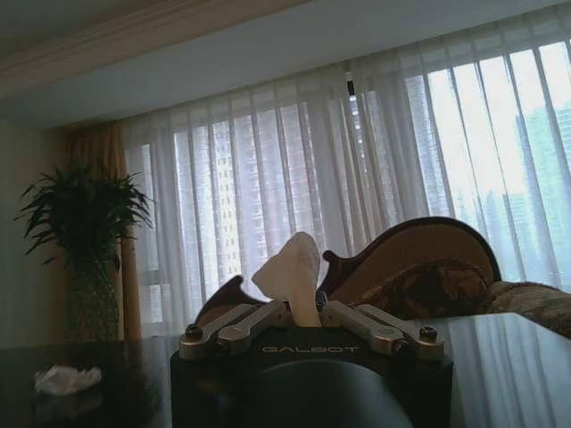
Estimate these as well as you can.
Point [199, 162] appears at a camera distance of 112 inches.
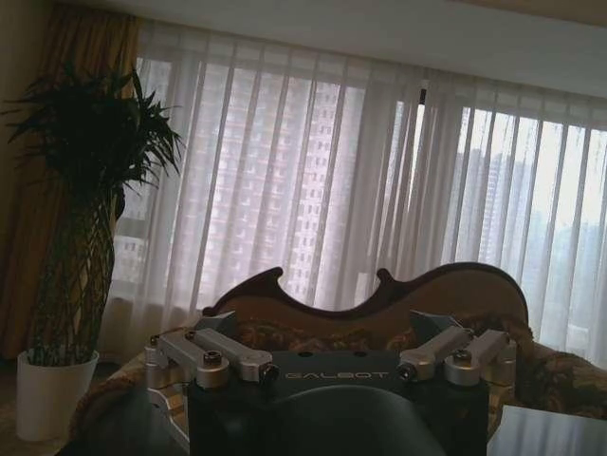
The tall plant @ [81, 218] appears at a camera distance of 71 inches.
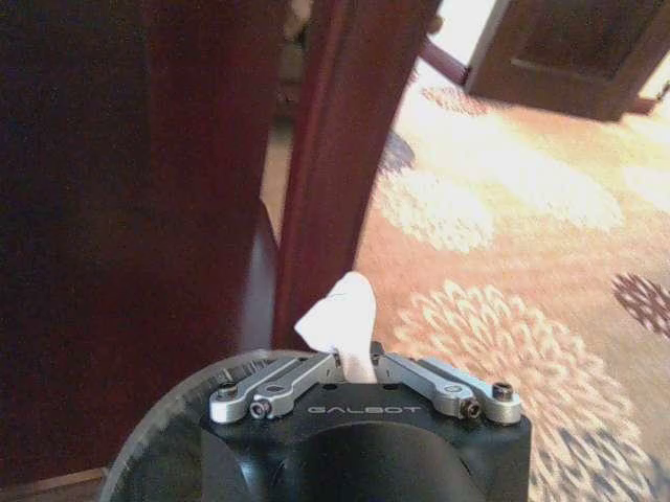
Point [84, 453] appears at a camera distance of 16 inches.
